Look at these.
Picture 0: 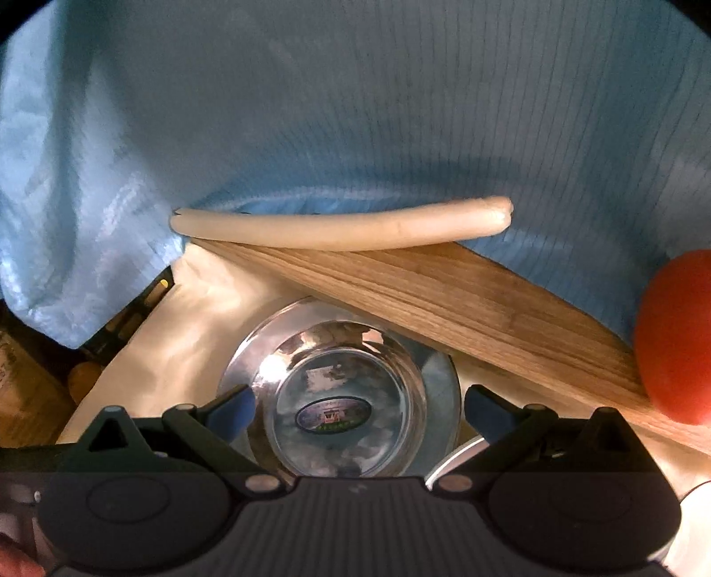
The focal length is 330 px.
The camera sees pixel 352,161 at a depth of 17.8 centimeters.
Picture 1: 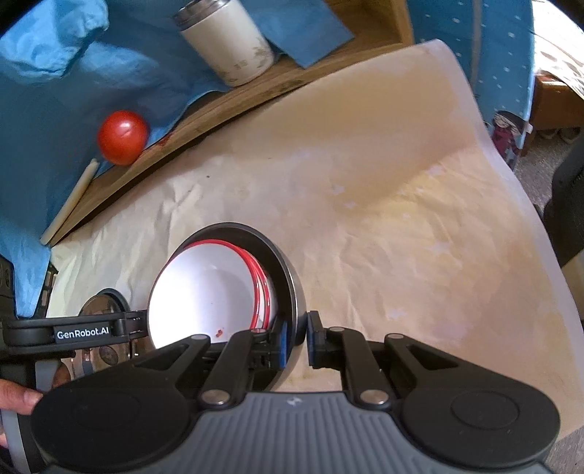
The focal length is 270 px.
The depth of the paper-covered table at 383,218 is 20.1 centimeters.
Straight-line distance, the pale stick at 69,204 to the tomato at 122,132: 21.8 centimeters.
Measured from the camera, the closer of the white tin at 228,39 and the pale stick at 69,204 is the white tin.
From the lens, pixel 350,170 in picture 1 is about 22.8 centimeters away.
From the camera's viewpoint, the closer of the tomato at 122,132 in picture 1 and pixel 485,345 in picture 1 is pixel 485,345 in picture 1.
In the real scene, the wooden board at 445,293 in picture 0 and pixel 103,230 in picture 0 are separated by 25.5 centimeters, point to point.
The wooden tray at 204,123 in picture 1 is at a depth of 24.7 centimeters.
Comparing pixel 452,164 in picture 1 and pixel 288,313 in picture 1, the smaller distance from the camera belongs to pixel 288,313 in picture 1.
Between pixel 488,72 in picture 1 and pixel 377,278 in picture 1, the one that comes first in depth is pixel 377,278 in picture 1.
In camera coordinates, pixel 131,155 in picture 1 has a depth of 27.3 centimeters.
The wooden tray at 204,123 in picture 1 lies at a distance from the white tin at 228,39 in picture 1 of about 9.3 centimeters.
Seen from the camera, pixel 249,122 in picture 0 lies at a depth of 16.0 centimeters.
